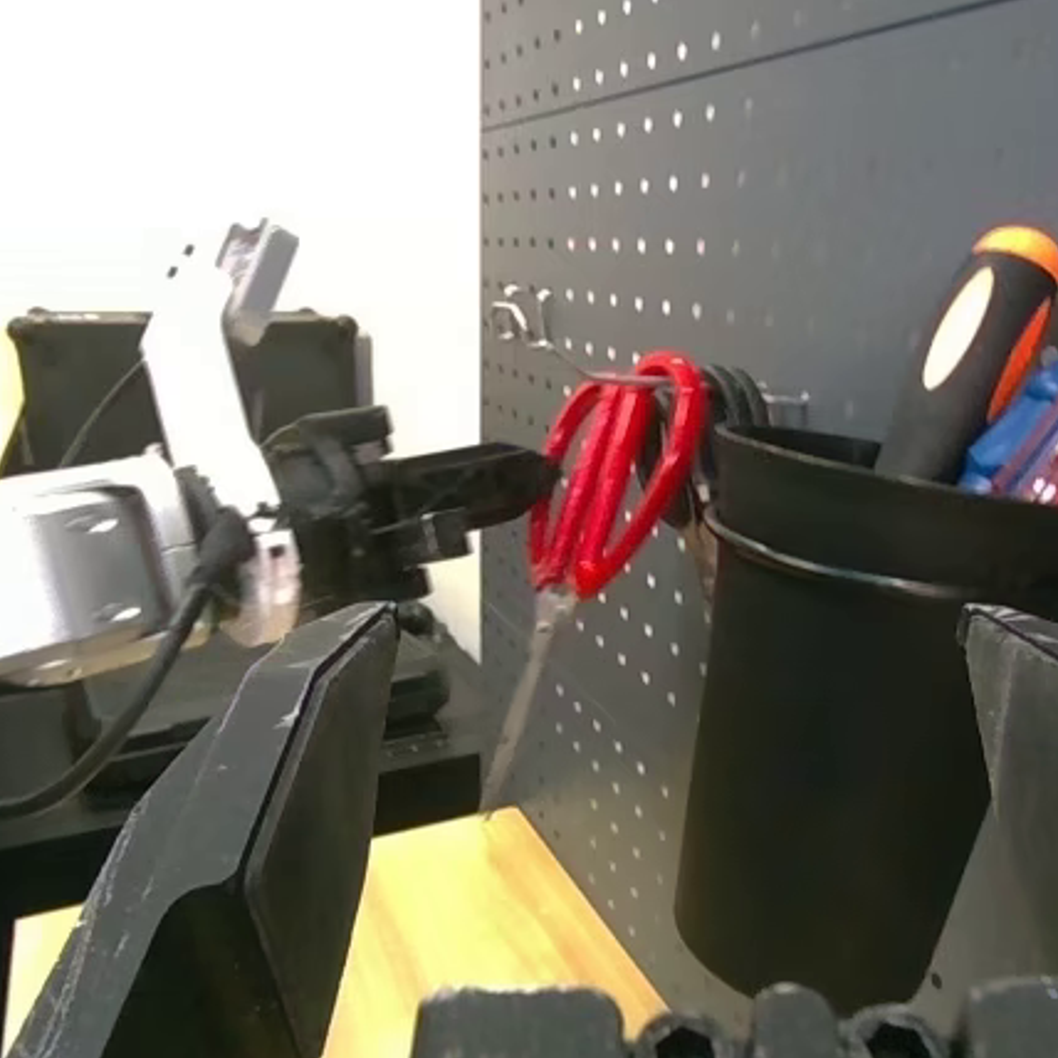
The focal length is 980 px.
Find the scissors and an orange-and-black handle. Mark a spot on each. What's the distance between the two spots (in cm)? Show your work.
Scissors: at (574, 564), depth ≈ 35.5 cm
Orange-and-black handle: at (987, 337), depth ≈ 22.2 cm
Gap across the image ≈ 11.0 cm
Depth gap = 35.5 - 22.2 = 13.3 cm
Straight-line distance = √(gap across the image² + depth gap²) = √(11.0² + 13.3²) = 17.3 cm
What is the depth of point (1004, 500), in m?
0.170
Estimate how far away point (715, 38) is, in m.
0.361
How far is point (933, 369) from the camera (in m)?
0.226
